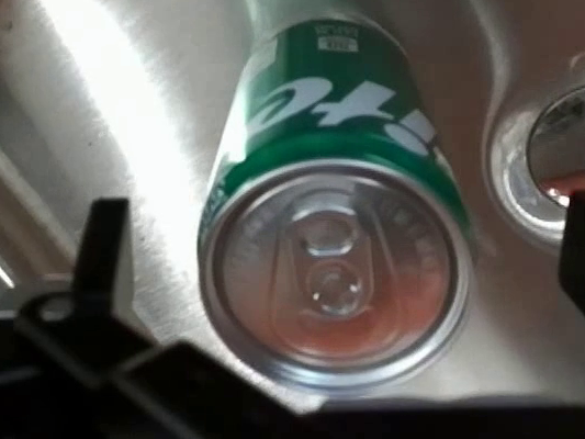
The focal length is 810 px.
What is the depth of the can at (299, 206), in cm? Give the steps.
Actual size ≈ 5.0 cm
Edges: (203, 214), (459, 194)
Size in the image = √((459 − 203)² + (214 − 194)²) = 257 px
Depth = focal length × actual size / size in the image = 810 × 5.0 / 257 = 15.8 cm
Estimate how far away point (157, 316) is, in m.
0.277
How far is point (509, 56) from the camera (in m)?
0.239
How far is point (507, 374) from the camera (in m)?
0.276
